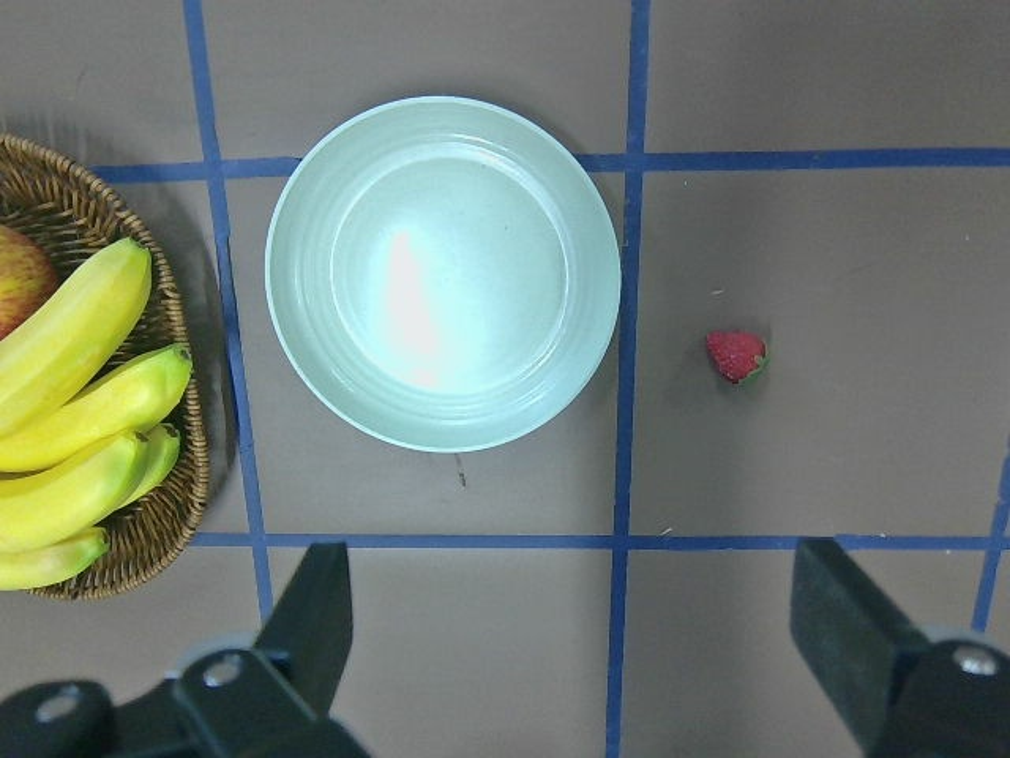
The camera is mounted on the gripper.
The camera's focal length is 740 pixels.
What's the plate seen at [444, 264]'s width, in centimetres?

19.7 centimetres.

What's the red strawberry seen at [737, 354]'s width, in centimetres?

3.0 centimetres.

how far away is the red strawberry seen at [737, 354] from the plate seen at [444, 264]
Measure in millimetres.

175 millimetres.

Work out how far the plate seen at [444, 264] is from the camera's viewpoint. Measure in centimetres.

42.7 centimetres.

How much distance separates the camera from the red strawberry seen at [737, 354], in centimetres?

41.5 centimetres.

